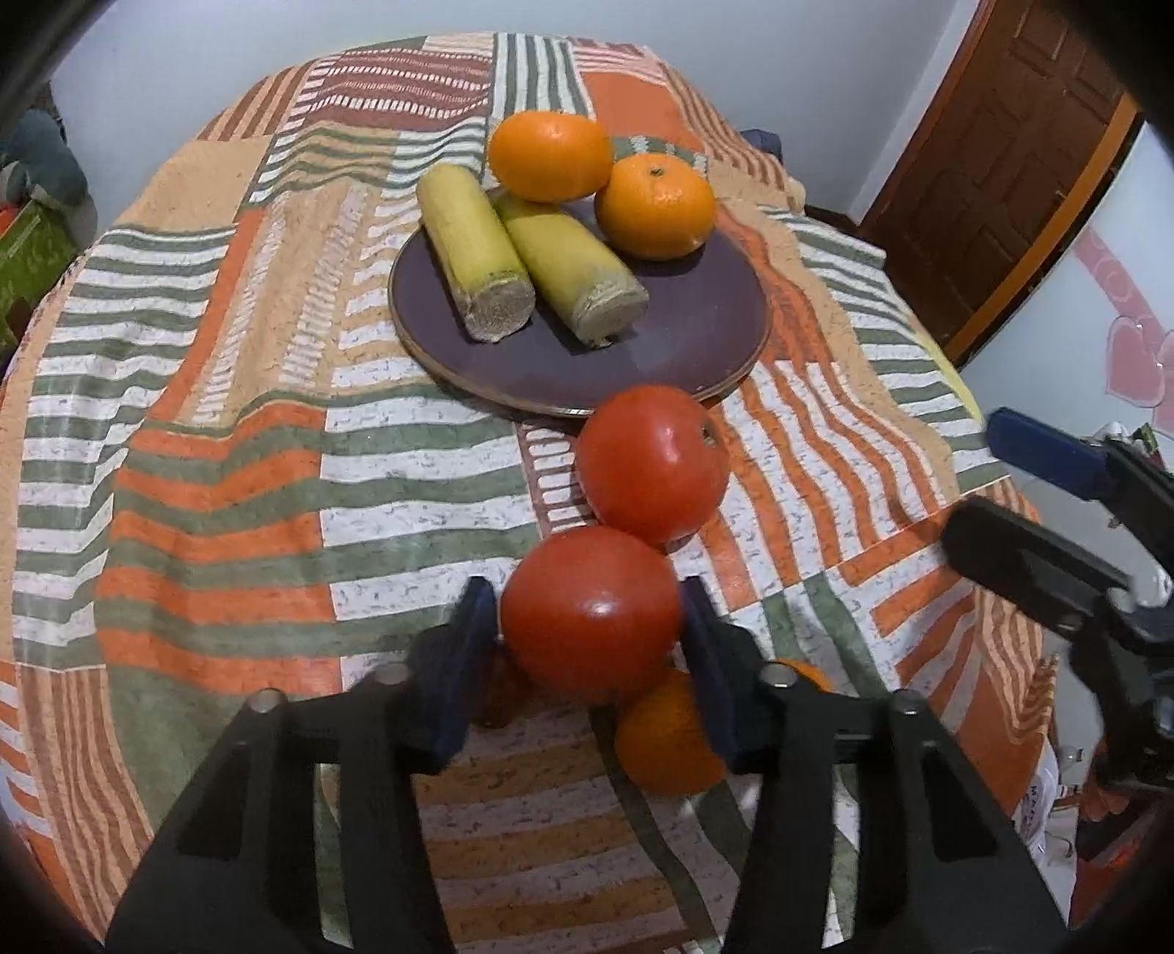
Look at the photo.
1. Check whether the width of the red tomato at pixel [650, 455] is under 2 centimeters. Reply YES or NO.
NO
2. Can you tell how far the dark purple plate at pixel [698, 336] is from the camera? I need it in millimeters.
Approximately 210 millimeters
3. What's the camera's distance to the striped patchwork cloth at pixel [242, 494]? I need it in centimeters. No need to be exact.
Approximately 14 centimeters
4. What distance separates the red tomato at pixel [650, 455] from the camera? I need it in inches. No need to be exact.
Approximately 5 inches
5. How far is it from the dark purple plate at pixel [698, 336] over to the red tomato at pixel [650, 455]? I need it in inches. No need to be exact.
Approximately 4 inches
